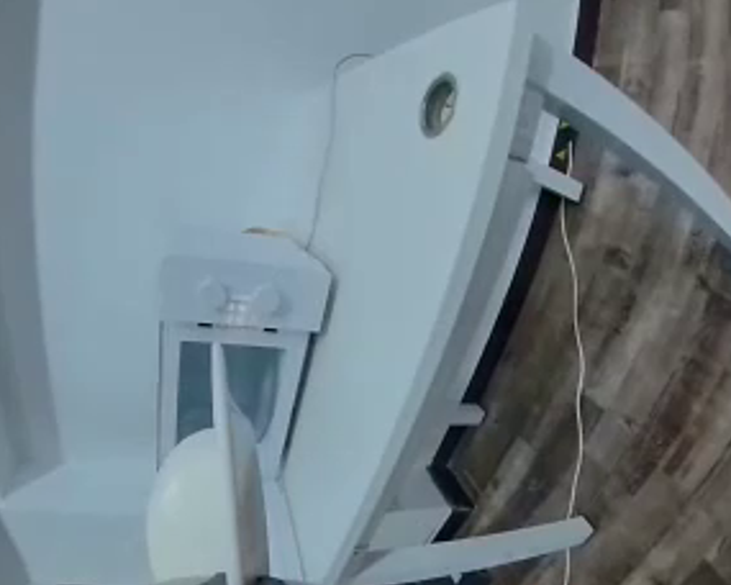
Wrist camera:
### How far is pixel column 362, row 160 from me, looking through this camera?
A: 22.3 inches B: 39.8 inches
A

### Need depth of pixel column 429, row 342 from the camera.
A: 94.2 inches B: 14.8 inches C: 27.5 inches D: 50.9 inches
B

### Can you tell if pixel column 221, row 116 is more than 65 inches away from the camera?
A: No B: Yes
A

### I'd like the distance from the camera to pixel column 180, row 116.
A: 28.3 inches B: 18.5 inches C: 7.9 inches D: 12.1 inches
A

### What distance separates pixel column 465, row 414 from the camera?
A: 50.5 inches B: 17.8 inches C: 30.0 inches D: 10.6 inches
A

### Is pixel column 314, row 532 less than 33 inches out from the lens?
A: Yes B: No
A

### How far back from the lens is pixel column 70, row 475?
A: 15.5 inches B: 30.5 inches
B

